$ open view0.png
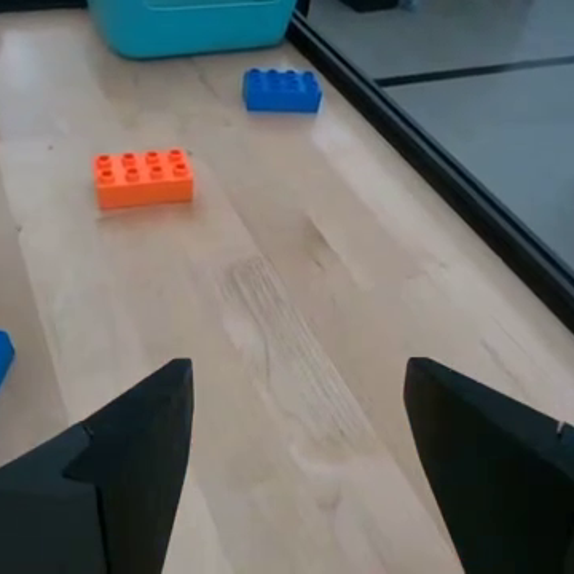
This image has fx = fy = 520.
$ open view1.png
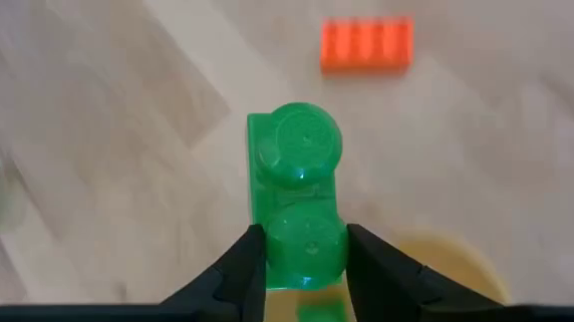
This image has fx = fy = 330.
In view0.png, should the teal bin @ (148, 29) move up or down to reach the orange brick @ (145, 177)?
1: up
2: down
2
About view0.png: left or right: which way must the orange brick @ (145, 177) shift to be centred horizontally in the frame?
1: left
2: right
2
